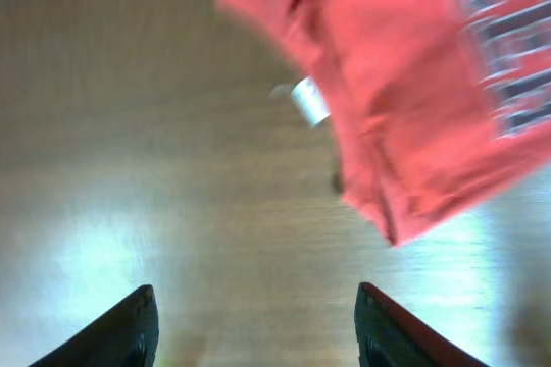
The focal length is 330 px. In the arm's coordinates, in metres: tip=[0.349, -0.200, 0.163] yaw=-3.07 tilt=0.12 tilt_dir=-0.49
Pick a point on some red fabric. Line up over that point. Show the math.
Red fabric: at (386, 51)
Where the gripper would land: (281, 141)
Gap right in the picture ≈ 0.061 m
Gap up in the picture ≈ 0.067 m
Picture right, in the arm's axes = (cos(yaw), sin(yaw)) = (cos(-3.07), sin(-3.07)) = (-0.997, -0.072)
Picture up, in the arm's axes = (-sin(yaw), cos(yaw)) = (0.072, -0.997)
Move = gap right × picture right + gap up × picture up = 0.061 × (-0.997, -0.072) + 0.067 × (0.072, -0.997) = (-0.056, -0.071) m
New position = tip + move = (0.349, -0.200) + (-0.056, -0.071) = (0.293, -0.271) m
Length of the move = √((-0.056)² + (-0.071)²) = 0.090 m
Lined up before the move (within 0.02 m)? 0.090 ≥ 0.02, so no
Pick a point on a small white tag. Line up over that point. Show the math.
Small white tag: at (306, 95)
Where the gripper would land: (281, 141)
Gap right in the picture ≈ 0.017 m
Gap up in the picture ≈ 0.036 m
Picture right, in the arm's axes = (cos(yaw), sin(yaw)) = (cos(-3.07), sin(-3.07)) = (-0.997, -0.072)
Picture up, in the arm's axes = (-sin(yaw), cos(yaw)) = (0.072, -0.997)
Move = gap right × picture right + gap up × picture up = 0.017 × (-0.997, -0.072) + 0.036 × (0.072, -0.997) = (-0.014, -0.037) m
New position = tip + move = (0.349, -0.200) + (-0.014, -0.037) = (0.335, -0.237) m
Length of the move = √((-0.014)² + (-0.037)²) = 0.040 m
Lined up before the move (within 0.02 m)? 0.040 ≥ 0.02, so no
